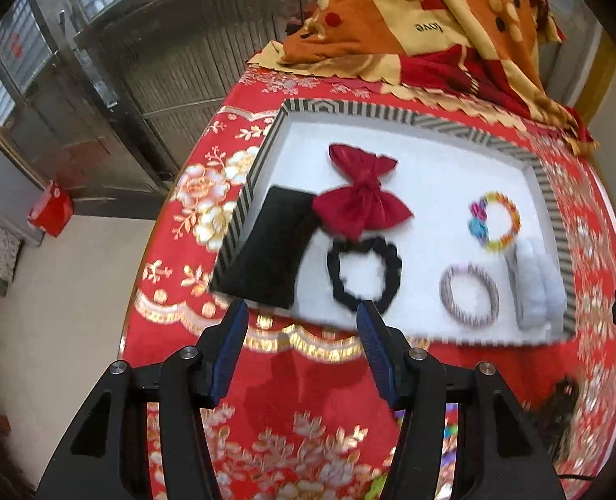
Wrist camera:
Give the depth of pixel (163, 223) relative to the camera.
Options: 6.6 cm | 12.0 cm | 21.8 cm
21.8 cm
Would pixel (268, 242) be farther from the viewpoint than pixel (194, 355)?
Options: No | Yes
Yes
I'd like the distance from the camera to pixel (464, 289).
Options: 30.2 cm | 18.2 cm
18.2 cm
